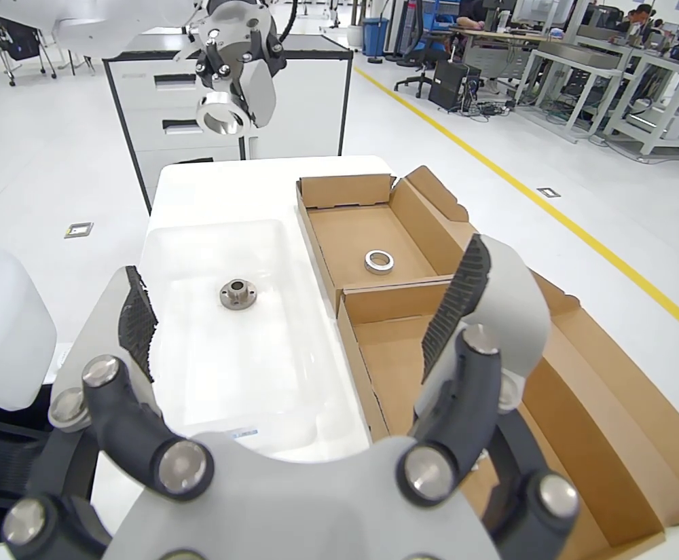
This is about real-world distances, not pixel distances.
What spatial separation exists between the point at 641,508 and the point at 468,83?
3.90m

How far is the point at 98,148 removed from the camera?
208.4 centimetres

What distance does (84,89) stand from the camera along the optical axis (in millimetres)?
2954

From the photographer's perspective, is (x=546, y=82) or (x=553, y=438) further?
(x=546, y=82)

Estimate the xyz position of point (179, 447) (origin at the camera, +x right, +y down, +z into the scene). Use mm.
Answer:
(-30, 31, 61)

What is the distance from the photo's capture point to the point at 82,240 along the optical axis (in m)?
1.45

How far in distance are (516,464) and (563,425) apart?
1.293ft

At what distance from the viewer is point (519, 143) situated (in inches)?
117.87

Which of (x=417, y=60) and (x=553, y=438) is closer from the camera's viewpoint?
(x=553, y=438)

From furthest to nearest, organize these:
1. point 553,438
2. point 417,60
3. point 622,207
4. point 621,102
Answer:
1. point 417,60
2. point 621,102
3. point 622,207
4. point 553,438

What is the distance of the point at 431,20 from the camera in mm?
4179

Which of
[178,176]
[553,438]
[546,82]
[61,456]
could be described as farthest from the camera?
[546,82]

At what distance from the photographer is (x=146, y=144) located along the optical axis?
3.218 feet

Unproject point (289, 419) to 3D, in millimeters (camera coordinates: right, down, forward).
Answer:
(-61, 160, 388)

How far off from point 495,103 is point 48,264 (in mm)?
4378

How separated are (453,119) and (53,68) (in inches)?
176.83

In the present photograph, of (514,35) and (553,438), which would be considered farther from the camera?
(514,35)

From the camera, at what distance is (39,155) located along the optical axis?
77.29 inches

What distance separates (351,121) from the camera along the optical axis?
121.52 inches

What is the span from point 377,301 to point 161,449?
41.6cm

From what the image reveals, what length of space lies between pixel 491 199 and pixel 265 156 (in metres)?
1.68

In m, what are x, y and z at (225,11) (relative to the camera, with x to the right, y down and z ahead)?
(-0.106, -0.248, 0.265)

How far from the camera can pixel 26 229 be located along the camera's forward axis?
145.9 centimetres
